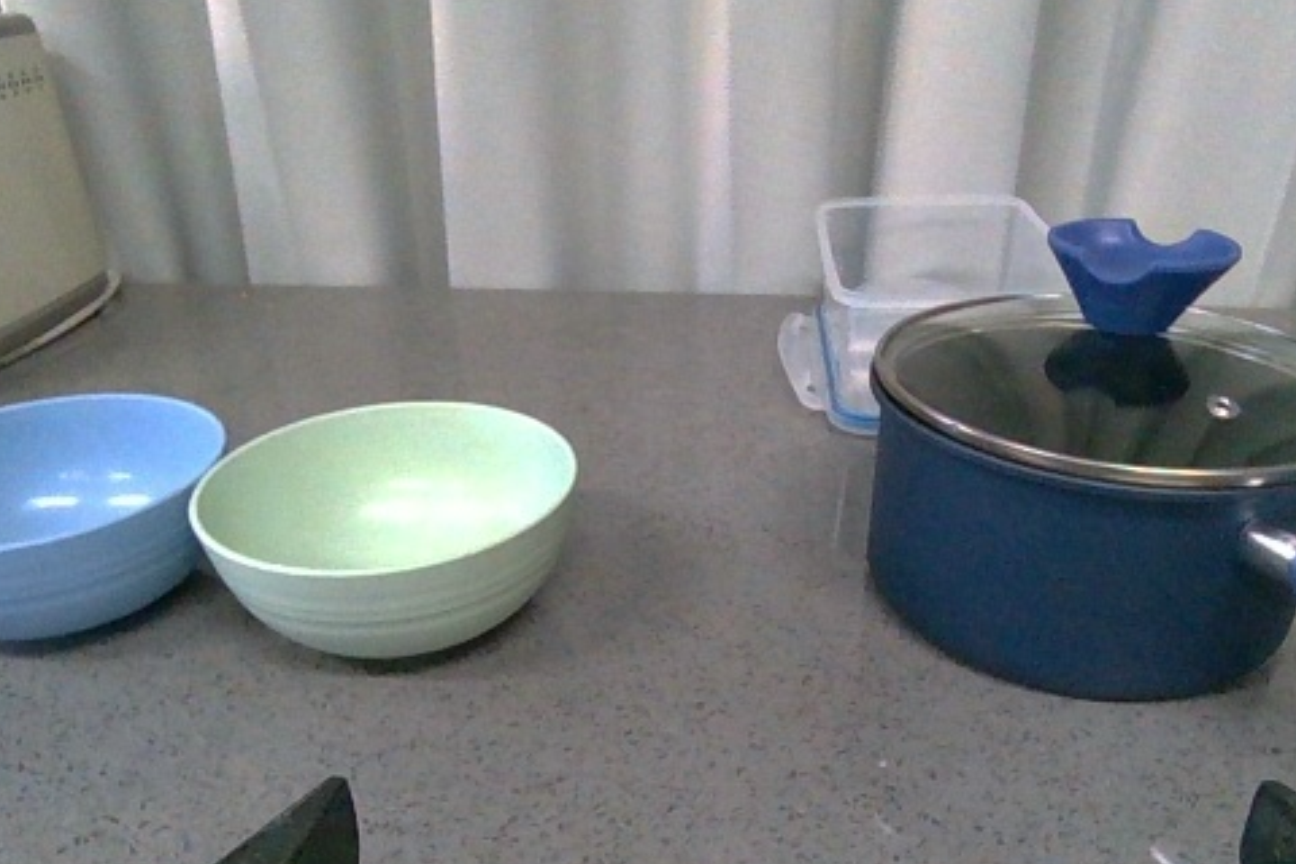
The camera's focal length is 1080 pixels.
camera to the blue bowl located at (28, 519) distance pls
441 mm
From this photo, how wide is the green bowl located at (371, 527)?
126 mm
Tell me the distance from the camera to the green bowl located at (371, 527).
437 mm
